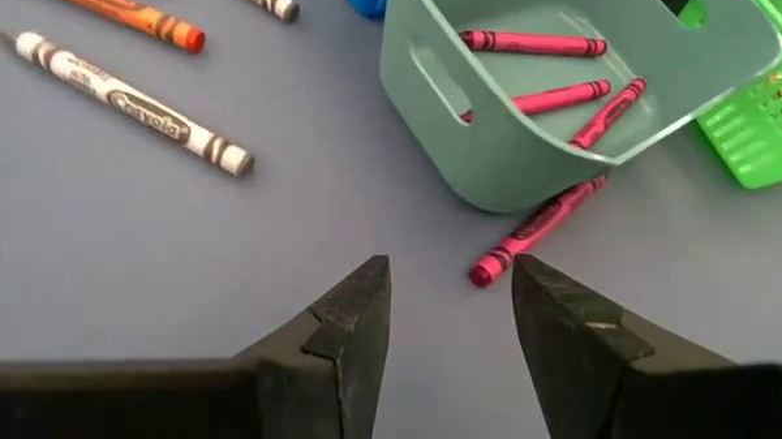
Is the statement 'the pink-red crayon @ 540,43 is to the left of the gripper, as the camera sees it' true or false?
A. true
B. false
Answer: B
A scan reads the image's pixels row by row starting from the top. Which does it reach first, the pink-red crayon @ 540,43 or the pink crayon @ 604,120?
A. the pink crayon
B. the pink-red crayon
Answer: B
